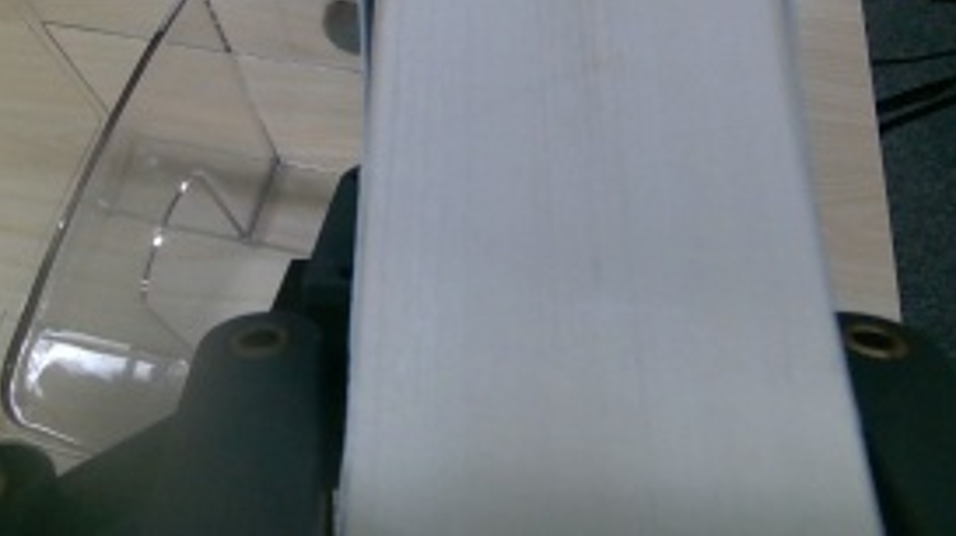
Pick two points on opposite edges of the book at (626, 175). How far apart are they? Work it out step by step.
Physical size ≈ 4.3 cm
Edge pixels: (362, 175), (803, 175)
Apparent size = 803 - 362 = 441 px
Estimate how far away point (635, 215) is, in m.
0.073
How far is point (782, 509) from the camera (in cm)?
6.1
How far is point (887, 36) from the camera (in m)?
1.259
